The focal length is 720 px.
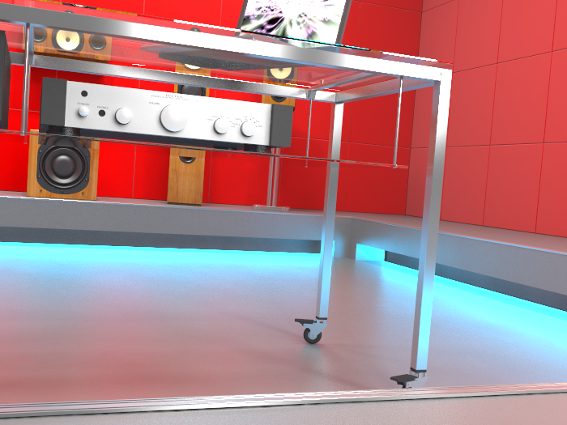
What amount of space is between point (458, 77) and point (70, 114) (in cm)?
392

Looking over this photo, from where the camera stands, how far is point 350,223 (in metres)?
4.34

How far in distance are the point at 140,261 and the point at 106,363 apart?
6.25 ft

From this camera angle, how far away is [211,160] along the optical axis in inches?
191

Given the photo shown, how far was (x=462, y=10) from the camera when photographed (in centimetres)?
476

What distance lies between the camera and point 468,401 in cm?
62

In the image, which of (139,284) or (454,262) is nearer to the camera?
(139,284)

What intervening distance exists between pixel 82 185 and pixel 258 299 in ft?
5.88

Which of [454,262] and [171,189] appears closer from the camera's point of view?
[454,262]

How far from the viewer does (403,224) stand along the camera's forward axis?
3.85 metres

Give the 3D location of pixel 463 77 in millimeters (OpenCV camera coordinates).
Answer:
(1187, -891, 4705)

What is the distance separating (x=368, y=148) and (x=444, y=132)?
12.6 ft

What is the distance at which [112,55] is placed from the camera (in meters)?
1.64

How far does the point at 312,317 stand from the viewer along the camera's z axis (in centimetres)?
232

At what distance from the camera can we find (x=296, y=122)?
5022mm

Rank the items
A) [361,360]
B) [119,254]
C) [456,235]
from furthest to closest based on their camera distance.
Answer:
[119,254]
[456,235]
[361,360]

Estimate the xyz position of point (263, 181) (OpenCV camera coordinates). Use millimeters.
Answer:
(-136, -212, 4971)

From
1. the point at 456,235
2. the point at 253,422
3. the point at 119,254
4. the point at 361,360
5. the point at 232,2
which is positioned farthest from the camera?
the point at 232,2

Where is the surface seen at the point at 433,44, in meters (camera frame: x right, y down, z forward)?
(1.07, -1.19, 5.09)

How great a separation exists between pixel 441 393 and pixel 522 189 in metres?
3.65

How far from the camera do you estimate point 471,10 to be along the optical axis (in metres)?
4.66

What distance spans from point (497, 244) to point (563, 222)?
38.2 inches

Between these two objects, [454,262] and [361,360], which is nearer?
[361,360]
